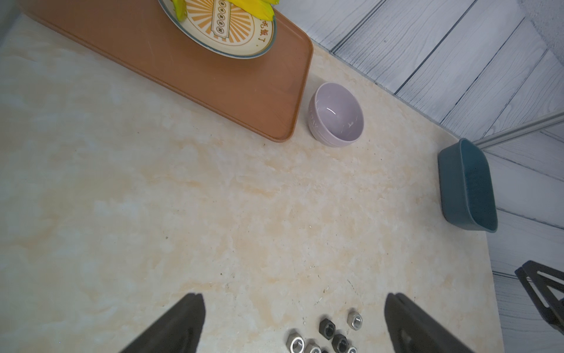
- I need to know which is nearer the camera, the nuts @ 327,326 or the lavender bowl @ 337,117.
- the nuts
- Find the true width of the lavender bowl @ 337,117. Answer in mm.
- 116 mm
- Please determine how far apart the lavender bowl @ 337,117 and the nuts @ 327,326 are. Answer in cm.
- 36 cm
